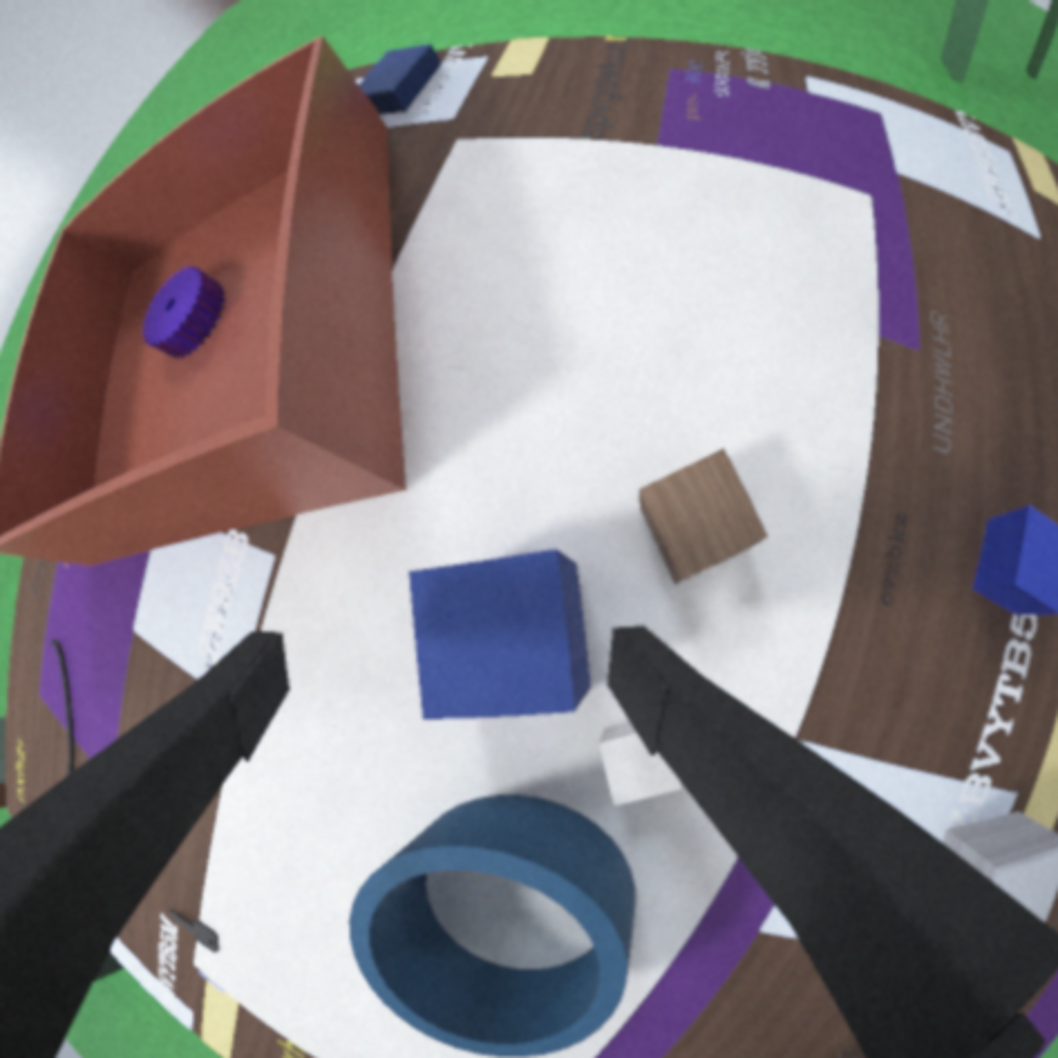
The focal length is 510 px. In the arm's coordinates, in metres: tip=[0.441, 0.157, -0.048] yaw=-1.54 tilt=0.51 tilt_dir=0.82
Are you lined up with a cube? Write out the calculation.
Cube: at (499, 636)
Spot straight below the gripper: (472, 657)
Offset right in the picture: about 0.008 m
Offset up in the picture: about 0.006 m
Picture right, in the arm's axes = (cos(yaw), sin(yaw)) = (cos(-1.54), sin(-1.54)) = (0.031, -1.000)
Picture up, in the arm's axes = (-sin(yaw), cos(yaw)) = (1.000, 0.031)
Move = offset right * picture right + offset up * picture up = 0.008 * (0.031, -1.000) + 0.006 * (1.000, 0.031) = (0.006, -0.008) m
Target = tip + move = (0.441, 0.157) + (0.006, -0.008) = (0.447, 0.149) m
Length of the move = sqrt(0.006^2 + (-0.008)^2) = 0.010 m
Lined up (within 0.02 m)? 0.010 < 0.02, so yes
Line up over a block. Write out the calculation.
Block: at (634, 766)
Spot straight below the gripper: (472, 657)
Offset right in the picture: about 0.044 m
Offset up in the picture: about -0.037 m
Picture right, in the arm's axes = (cos(yaw), sin(yaw)) = (cos(-1.54), sin(-1.54)) = (0.031, -1.000)
Picture up, in the arm's axes = (-sin(yaw), cos(yaw)) = (1.000, 0.031)
Move = offset right * picture right + offset up * picture up = 0.044 * (0.031, -1.000) + (-0.037) * (1.000, 0.031) = (-0.036, -0.045) m
Target = tip + move = (0.441, 0.157) + (-0.036, -0.045) = (0.405, 0.112) m
Length of the move = sqrt((-0.036)^2 + (-0.045)^2) = 0.058 m
Lined up already (within 0.02 m)? 0.058 >= 0.02, so no
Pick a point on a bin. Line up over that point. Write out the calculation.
Bin: at (162, 403)
Spot straight below the gripper: (472, 657)
Offset right in the picture: about -0.210 m
Offset up in the picture: about 0.138 m
Picture right, in the arm's axes = (cos(yaw), sin(yaw)) = (cos(-1.54), sin(-1.54)) = (0.031, -1.000)
Picture up, in the arm's axes = (-sin(yaw), cos(yaw)) = (1.000, 0.031)
Move = offset right * picture right + offset up * picture up = -0.210 * (0.031, -1.000) + 0.138 * (1.000, 0.031) = (0.131, 0.214) m
Target = tip + move = (0.441, 0.157) + (0.131, 0.214) = (0.572, 0.371) m
Length of the move = sqrt(0.131^2 + 0.214^2) = 0.251 m
Lined up already (within 0.02 m)? 0.251 >= 0.02, so no
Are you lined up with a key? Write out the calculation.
Key: at (202, 931)
Spot straight below the gripper: (472, 657)
Offset right in the picture: about -0.184 m
Offset up in the picture: about -0.182 m
Picture right, in the arm's axes = (cos(yaw), sin(yaw)) = (cos(-1.54), sin(-1.54)) = (0.031, -1.000)
Picture up, in the arm's axes = (-sin(yaw), cos(yaw)) = (1.000, 0.031)
Move = offset right * picture right + offset up * picture up = -0.184 * (0.031, -1.000) + (-0.182) * (1.000, 0.031) = (-0.188, 0.178) m
Target = tip + move = (0.441, 0.157) + (-0.188, 0.178) = (0.253, 0.335) m
Length of the move = sqrt((-0.188)^2 + 0.178^2) = 0.259 m
Lined up (within 0.02 m)? 0.259 >= 0.02, so no
